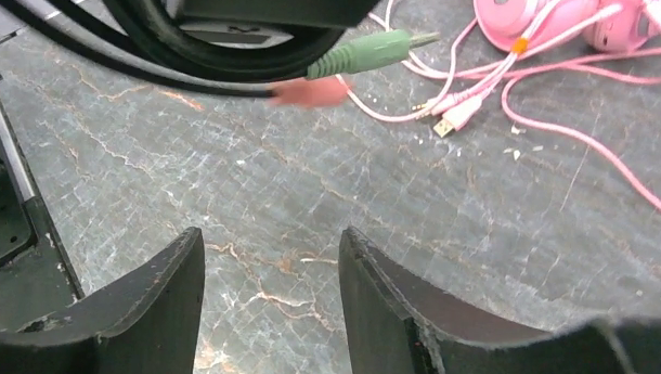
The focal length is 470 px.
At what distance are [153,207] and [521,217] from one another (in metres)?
0.285

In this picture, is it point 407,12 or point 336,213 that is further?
point 407,12

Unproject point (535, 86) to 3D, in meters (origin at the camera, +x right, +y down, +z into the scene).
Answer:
(0.173, -0.086, 0.419)

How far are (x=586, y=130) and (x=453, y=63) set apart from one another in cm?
12.1

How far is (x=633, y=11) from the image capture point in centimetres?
36.4

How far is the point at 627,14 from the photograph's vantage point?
1.204 feet

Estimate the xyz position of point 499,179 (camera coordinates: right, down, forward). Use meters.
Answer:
(0.125, -0.006, 0.369)

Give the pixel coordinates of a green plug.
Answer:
(372,49)

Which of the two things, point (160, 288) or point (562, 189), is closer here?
point (160, 288)

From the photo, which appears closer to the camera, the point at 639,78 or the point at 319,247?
the point at 319,247

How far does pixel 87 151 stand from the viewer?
1.381 feet

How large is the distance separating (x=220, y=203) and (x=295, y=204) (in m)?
0.062

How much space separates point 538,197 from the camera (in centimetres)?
35.8

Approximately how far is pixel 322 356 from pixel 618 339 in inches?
11.32

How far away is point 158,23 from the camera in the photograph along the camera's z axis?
0.249ft

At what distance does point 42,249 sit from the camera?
1.189ft

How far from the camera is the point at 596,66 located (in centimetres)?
42.4

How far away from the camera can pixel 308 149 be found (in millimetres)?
401
